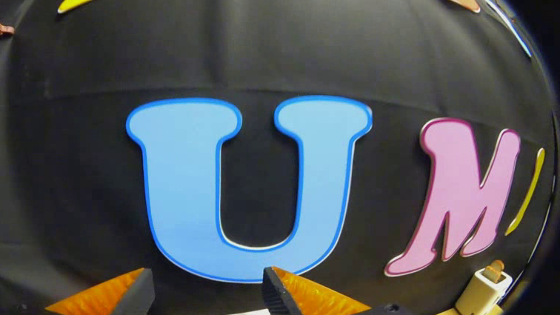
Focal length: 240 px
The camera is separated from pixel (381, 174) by 32.9 cm.
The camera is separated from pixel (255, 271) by 32.6 cm.
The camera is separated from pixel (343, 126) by 31.8 cm.
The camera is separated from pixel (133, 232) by 31.3 cm.
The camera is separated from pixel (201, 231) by 31.8 cm.
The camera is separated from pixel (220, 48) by 30.2 cm.
